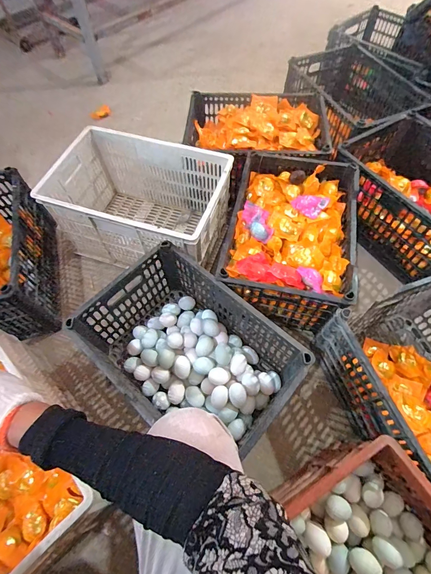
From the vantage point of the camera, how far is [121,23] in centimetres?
139.4

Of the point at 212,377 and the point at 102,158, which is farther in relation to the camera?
the point at 102,158

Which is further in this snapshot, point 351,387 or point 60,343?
point 60,343

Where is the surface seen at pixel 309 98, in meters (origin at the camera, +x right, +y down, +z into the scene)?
(0.316, -0.632, 1.003)

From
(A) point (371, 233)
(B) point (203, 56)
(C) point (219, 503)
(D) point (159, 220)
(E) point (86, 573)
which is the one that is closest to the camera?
(C) point (219, 503)

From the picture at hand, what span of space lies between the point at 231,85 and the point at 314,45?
0.590m

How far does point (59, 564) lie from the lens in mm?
609

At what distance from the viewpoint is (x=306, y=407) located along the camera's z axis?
0.763 meters

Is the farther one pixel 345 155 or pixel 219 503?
pixel 345 155

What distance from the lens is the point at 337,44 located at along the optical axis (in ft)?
4.168

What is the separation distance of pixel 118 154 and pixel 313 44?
4.721ft

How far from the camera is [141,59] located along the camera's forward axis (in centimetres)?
154.4

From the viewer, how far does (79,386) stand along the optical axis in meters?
0.796

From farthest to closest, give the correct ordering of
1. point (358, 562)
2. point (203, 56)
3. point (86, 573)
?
1. point (203, 56)
2. point (86, 573)
3. point (358, 562)

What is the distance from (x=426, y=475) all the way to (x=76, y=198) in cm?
107.6

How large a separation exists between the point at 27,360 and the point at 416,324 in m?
0.993

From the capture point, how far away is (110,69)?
145.7 centimetres

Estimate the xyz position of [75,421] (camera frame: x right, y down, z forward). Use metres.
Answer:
(-0.139, 0.133, 0.296)

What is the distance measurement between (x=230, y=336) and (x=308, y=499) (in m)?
0.390

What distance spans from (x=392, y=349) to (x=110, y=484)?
763 mm

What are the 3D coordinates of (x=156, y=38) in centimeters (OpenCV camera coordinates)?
(-30.5, -128.6, 154.5)

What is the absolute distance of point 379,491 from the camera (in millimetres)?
541

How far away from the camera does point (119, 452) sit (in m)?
0.293
